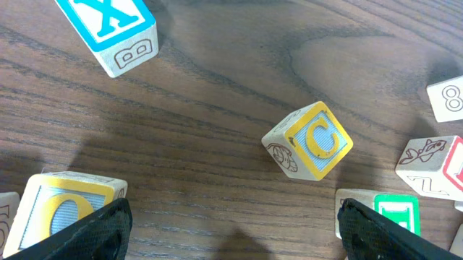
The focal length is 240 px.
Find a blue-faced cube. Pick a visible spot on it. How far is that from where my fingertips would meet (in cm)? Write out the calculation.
Where the fingertips would meet: pixel (230, 213), depth ≈ 9.5 cm
Blue-faced cube: pixel (307, 143), depth ≈ 11.4 cm
Ahead = object depth - fingertip depth = 11.4 - 9.5 = 1.9 cm
Right of the fingertips ≈ 3.7 cm
Down from the fingertips ≈ -2.7 cm
Total distance = √(ahead² + right² + down²) = √(1.9² + 3.7² + (-2.7)²) = 5.0 cm
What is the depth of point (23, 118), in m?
0.111
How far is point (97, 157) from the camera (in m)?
0.117
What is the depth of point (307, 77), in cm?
15.5
